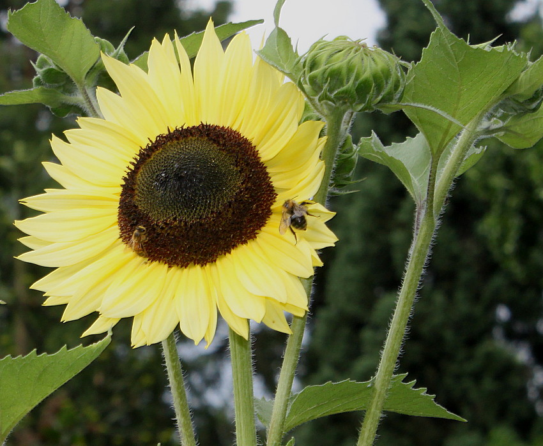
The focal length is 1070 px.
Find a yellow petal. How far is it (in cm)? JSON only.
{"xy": [208, 75], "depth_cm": 51.2}
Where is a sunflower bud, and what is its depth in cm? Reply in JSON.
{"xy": [351, 75], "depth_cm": 47.2}
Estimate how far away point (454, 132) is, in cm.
51.5
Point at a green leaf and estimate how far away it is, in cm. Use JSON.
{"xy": [360, 401], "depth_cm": 51.8}
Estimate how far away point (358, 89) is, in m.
0.47
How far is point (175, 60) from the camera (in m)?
0.51
